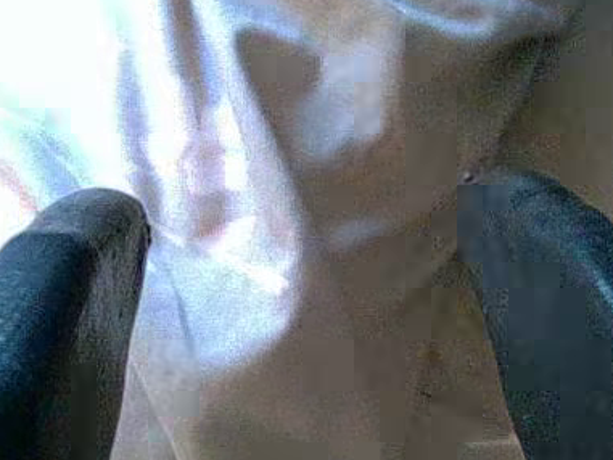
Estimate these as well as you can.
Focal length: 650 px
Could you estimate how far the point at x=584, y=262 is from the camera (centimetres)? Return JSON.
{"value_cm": 7}

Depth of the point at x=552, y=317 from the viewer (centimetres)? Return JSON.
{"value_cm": 7}

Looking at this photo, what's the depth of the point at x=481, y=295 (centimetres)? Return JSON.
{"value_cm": 10}

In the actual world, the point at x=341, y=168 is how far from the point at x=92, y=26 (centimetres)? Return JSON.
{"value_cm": 10}

